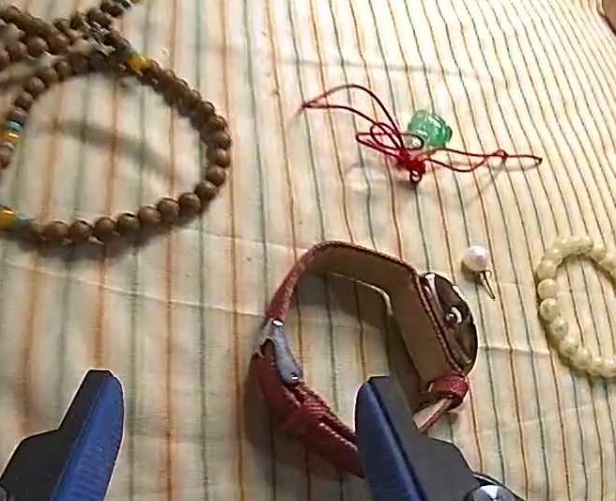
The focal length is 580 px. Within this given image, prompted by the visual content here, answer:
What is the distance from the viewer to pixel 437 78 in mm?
232

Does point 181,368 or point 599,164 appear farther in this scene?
point 599,164

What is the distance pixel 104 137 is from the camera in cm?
16.7

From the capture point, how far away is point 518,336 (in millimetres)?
190

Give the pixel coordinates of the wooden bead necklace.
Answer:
(7,90)

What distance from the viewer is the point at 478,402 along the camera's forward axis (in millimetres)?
175

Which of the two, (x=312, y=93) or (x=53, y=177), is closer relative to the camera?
(x=53, y=177)

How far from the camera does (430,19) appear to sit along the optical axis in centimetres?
24.9

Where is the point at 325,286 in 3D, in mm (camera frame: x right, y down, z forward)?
(5, 11, 172)

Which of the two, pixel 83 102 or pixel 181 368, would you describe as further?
pixel 83 102

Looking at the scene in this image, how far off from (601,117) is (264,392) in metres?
0.230

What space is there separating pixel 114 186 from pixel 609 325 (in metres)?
0.191

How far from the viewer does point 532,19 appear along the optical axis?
286 millimetres

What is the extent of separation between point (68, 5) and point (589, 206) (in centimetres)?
22.7

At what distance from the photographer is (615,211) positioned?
0.239 m

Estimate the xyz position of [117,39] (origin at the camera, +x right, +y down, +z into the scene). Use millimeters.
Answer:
(-62, -70, 175)

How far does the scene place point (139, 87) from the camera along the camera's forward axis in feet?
0.588

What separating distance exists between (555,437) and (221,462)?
11.5 cm
